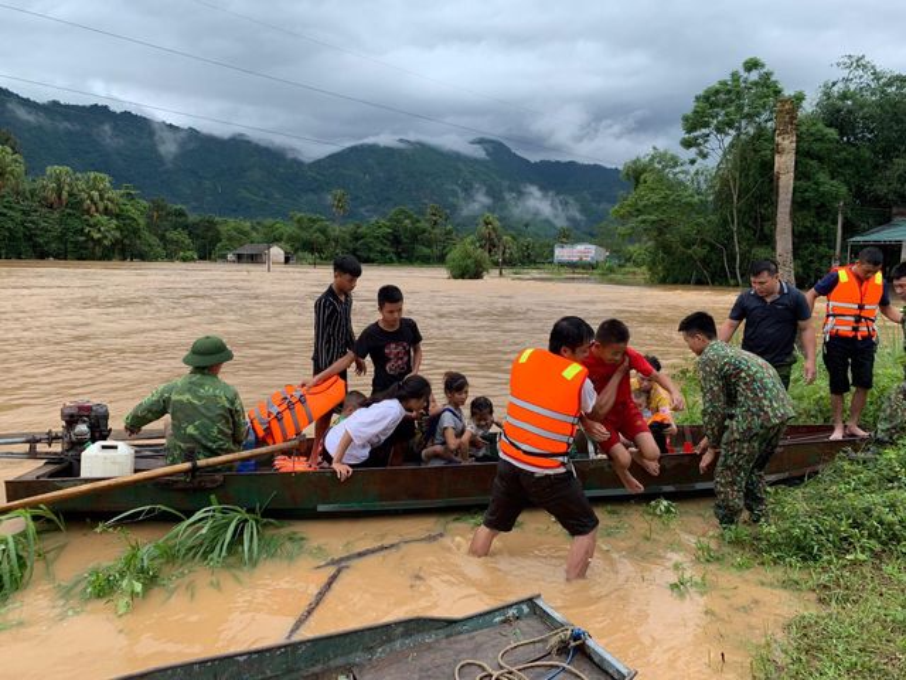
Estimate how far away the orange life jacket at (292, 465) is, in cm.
573.0
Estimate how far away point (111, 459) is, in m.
4.66
